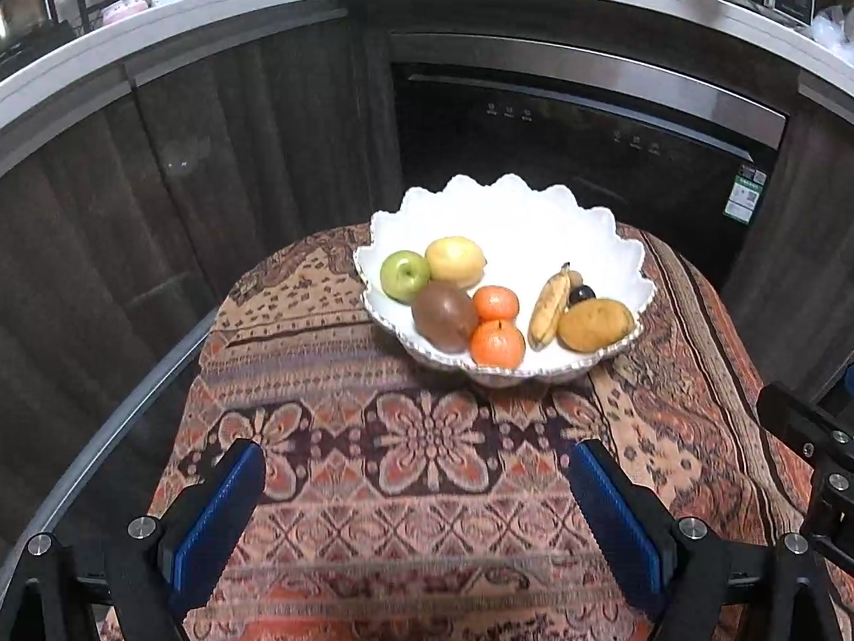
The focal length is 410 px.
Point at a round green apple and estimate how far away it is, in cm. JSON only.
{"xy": [405, 272], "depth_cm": 38.0}
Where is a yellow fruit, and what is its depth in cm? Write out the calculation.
Pixel: (456, 260)
Edge pixels: (426, 251), (483, 269)
Size in pixels = √((483 - 426)² + (269 - 251)²) = 60 px
True size ≈ 6.0 cm
Depth = focal length · true size / size in pixels = 410 · 6.0 / 60 = 41.0 cm
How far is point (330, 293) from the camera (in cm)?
44.4
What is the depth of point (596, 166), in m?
0.52
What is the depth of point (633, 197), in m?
0.52
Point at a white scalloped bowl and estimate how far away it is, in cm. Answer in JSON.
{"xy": [527, 232], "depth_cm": 45.4}
